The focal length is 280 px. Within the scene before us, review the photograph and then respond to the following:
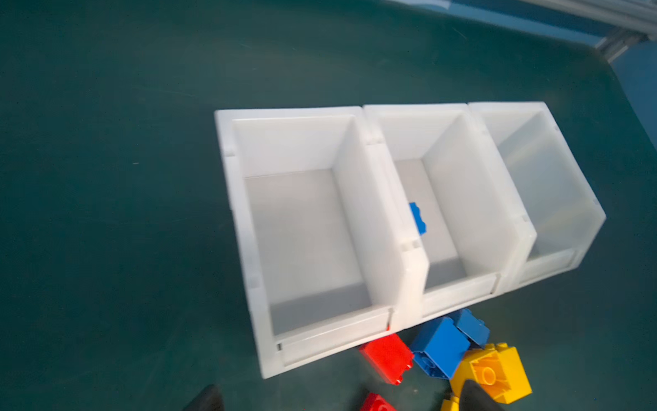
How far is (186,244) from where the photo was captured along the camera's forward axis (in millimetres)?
245

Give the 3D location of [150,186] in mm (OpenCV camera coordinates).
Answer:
(-157, -14, 257)

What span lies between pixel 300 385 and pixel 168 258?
147 millimetres

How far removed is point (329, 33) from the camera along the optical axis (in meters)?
0.394

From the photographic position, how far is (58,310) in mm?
207

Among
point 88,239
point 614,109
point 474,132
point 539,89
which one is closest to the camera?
point 88,239

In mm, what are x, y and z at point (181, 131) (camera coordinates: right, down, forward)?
(-142, -66, 286)

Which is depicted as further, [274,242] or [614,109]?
[614,109]

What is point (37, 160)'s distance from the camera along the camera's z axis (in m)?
0.244

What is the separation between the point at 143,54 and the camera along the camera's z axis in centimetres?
30.9

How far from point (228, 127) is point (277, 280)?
0.406 feet

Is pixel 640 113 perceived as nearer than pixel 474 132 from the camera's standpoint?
No

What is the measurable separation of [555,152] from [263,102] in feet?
1.090

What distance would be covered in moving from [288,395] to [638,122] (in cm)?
75.9

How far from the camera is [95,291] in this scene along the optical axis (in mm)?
217

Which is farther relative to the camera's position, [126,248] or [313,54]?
[313,54]

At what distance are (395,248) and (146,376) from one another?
0.668 ft

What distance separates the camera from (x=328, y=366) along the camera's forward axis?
0.232m

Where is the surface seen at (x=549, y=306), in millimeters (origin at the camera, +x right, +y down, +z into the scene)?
(262, 112, 312)

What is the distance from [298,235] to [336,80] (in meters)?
0.201

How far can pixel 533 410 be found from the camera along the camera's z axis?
0.259 metres

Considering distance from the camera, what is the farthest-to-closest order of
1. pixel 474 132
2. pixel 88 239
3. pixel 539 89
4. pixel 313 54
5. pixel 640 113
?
pixel 640 113 → pixel 539 89 → pixel 313 54 → pixel 474 132 → pixel 88 239

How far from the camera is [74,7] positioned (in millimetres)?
311
